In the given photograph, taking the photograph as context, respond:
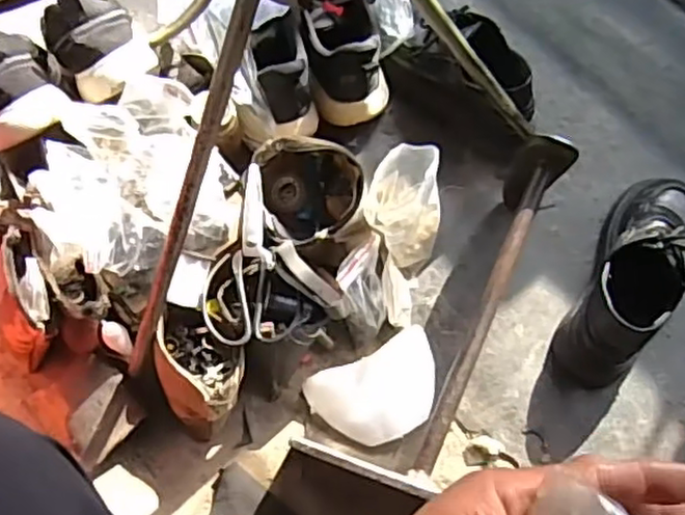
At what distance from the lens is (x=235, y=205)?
0.699 m

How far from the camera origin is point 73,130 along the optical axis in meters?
0.656

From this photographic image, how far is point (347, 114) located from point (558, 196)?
0.255 meters

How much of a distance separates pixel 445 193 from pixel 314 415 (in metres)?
0.282

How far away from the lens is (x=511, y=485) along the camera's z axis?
283 mm

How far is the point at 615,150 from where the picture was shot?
0.817 metres

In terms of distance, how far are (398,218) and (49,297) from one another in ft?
1.133

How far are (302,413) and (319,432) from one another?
25mm

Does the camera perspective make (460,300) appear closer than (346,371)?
No

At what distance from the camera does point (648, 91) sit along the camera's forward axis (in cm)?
84.0

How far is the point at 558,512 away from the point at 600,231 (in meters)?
0.552

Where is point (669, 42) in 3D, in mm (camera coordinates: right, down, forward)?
(404, -265, 862)

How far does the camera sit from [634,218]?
72.6 cm

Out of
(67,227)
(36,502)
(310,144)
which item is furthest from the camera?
(310,144)

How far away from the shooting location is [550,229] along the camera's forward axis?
77.5cm

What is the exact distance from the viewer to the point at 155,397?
0.677m

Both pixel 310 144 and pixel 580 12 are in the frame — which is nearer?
pixel 310 144

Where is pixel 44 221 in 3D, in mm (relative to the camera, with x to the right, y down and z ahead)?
(-267, -32, 625)

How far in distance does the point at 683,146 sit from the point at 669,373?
0.270 metres

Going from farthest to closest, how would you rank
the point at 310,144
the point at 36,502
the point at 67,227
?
the point at 310,144, the point at 67,227, the point at 36,502

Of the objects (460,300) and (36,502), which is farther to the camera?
(460,300)

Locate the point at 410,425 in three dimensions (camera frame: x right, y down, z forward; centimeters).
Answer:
(6.7, 16.5, 68.8)

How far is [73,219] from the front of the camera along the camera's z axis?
63.1cm
